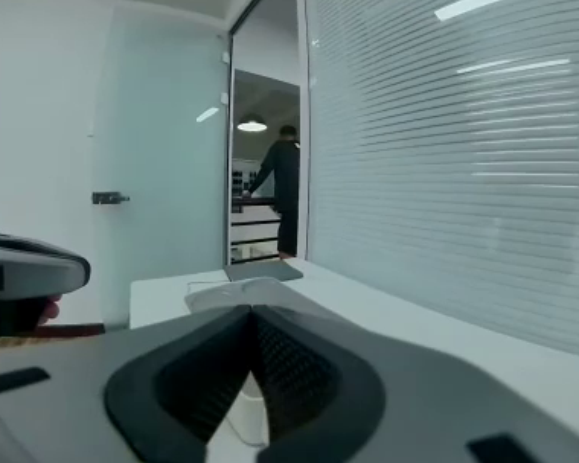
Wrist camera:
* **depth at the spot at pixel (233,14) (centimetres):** 119.7
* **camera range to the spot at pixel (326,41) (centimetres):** 67.6
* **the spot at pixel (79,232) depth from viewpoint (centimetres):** 106.8
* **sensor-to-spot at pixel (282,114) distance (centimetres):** 225.8
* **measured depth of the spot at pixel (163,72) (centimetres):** 114.5
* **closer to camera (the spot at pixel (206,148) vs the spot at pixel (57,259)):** spot at pixel (57,259)
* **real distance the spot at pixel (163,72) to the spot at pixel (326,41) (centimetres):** 113.4
